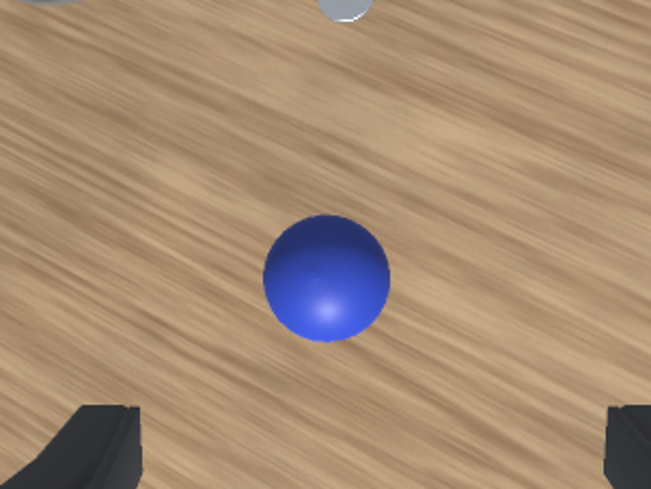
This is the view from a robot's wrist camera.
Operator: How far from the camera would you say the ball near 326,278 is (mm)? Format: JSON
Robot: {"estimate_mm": 257}
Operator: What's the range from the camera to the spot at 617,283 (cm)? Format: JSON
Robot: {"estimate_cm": 28.0}
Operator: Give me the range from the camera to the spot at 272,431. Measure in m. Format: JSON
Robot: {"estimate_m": 0.297}
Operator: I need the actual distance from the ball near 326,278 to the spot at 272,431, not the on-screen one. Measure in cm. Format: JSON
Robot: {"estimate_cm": 6.8}
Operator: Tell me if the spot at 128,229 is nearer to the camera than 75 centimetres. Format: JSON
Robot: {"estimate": true}
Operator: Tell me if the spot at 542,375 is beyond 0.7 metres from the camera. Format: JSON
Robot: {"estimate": false}
